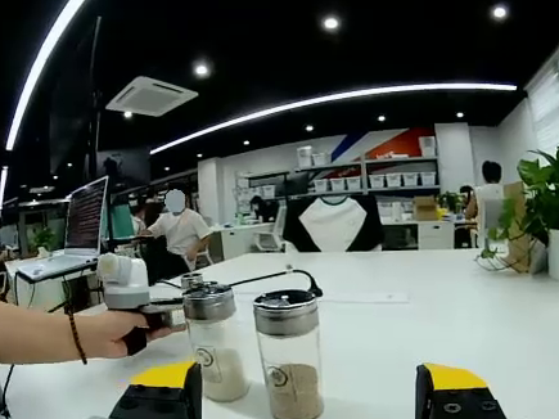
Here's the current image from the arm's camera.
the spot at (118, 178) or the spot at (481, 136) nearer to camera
The spot at (118, 178)
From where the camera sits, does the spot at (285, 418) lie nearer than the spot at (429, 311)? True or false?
True
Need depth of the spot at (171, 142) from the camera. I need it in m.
4.91 metres
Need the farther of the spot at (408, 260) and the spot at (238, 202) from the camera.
The spot at (238, 202)
